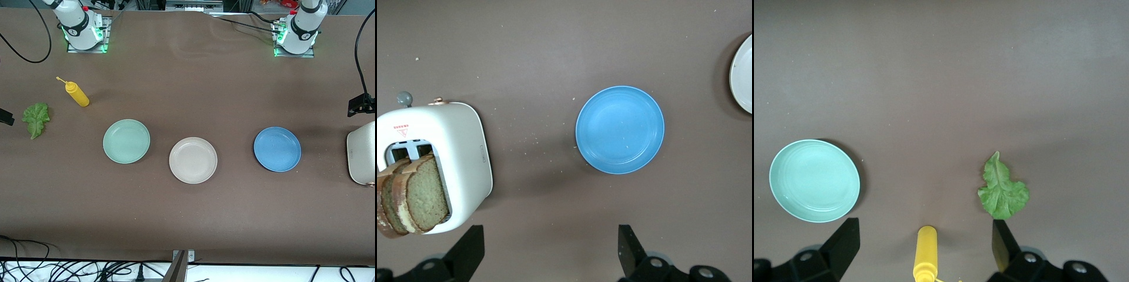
(1) Could you work out how far sideways the hand must move to line up with the leaf at pixel (1002, 191)?
Options: 0.159 meters right | 0.159 meters left
Solution: 0.159 meters right
(2) What is the forward (approach-axis) distance from the jaw tips to the leaf at pixel (1002, 191)?
Options: 0.552 meters | 0.372 meters
Solution: 0.372 meters
